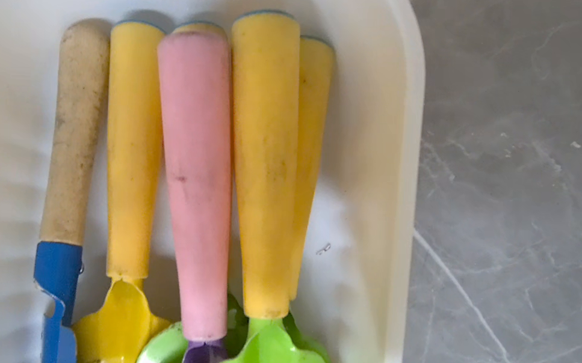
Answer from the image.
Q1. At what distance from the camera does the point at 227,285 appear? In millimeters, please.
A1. 154 millimeters

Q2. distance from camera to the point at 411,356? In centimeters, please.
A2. 19.8 centimeters

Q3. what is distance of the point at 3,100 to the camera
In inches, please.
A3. 6.1 inches

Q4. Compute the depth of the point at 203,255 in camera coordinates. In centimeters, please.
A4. 14.2 centimeters

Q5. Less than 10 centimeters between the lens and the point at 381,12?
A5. no

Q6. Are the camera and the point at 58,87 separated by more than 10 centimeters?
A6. yes

